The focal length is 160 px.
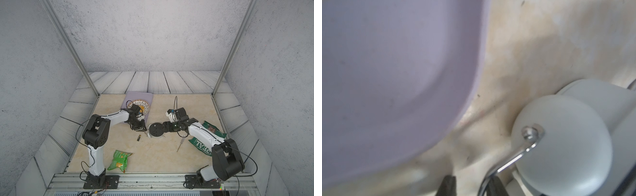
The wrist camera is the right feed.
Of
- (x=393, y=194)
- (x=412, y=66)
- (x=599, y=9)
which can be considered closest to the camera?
(x=412, y=66)

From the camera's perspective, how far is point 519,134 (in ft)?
0.315

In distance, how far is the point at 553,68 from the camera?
0.105 meters

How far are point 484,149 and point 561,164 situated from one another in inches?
1.60

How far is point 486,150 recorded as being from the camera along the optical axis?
104 mm

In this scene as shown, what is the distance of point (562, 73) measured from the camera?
0.113m

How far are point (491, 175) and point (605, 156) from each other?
53mm

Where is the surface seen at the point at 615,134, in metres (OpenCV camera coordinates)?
(0.068, 0.017, 0.088)

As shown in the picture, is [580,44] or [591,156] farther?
[580,44]

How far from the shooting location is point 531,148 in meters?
0.086

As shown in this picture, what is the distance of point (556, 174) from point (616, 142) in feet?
0.111

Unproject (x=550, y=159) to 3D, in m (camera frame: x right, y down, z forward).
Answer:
(0.034, 0.028, 0.084)

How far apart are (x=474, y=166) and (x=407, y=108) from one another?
0.062 metres

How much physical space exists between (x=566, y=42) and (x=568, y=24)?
10 mm

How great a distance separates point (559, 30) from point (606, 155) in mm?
62

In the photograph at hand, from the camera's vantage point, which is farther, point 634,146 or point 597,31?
point 597,31

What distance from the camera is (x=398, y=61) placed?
5.1 centimetres

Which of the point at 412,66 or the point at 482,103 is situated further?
the point at 482,103

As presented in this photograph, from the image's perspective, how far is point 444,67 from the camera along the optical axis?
61 mm

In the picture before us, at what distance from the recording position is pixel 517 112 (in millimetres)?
104

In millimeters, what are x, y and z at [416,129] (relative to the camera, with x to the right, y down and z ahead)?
(-24, 12, 62)

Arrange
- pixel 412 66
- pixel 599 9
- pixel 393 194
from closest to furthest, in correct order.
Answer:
pixel 412 66 < pixel 393 194 < pixel 599 9

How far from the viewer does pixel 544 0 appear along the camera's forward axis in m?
0.077
